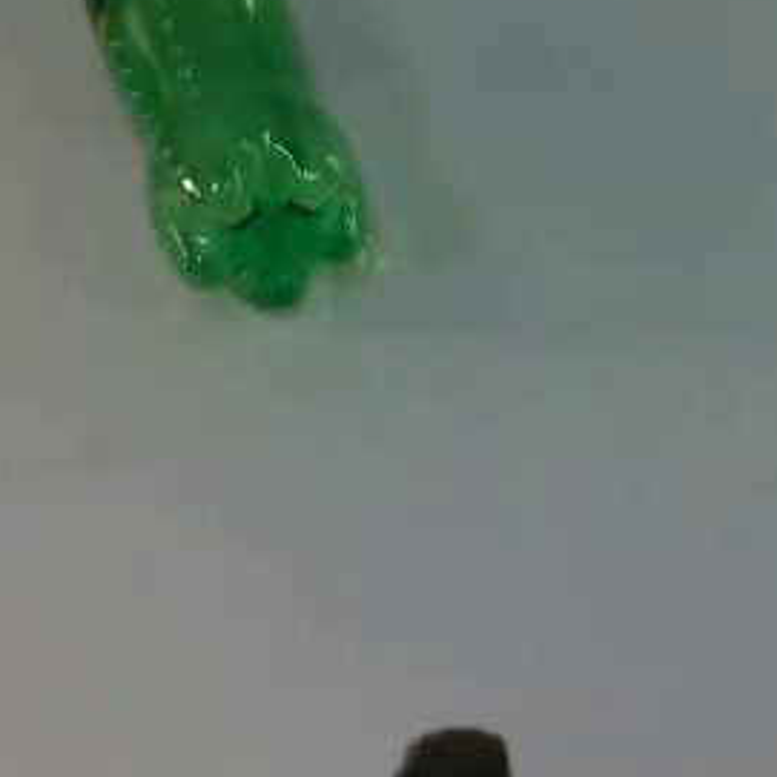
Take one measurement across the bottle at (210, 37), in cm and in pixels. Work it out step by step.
Actual span ≈ 5.8 cm
Endpoints: (109, 72), (288, 12)
Span in the image = √((288 − 109)² + (72 − 12)²) = 189 px
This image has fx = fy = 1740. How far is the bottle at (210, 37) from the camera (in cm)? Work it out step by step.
Depth = focal length × actual span / span in the image = 1740 × 5.8 / 189 = 53.4 cm
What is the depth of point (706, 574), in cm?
46.4
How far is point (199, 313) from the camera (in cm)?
52.9
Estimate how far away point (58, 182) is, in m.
0.568
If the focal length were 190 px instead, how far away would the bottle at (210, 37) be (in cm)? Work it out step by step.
Depth = focal length × actual span / span in the image = 190 × 5.8 / 189 = 5.8 cm
